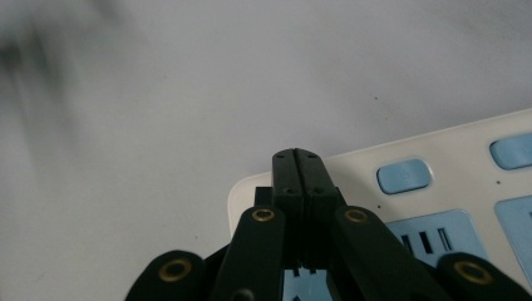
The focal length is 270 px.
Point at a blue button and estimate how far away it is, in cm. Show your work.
Pixel: (403, 176)
Edge pixels: (379, 181), (428, 171)
Apparent size = √((428 − 379)² + (181 − 171)²) = 50 px
Real size ≈ 1.8 cm
Depth = focal length × real size ÷ apparent size = 270 × 1.8 ÷ 50 = 9.7 cm
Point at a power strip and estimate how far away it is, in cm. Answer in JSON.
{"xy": [472, 184], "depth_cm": 9.9}
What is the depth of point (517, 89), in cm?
13.1
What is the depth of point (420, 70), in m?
0.147
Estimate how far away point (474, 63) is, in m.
0.140
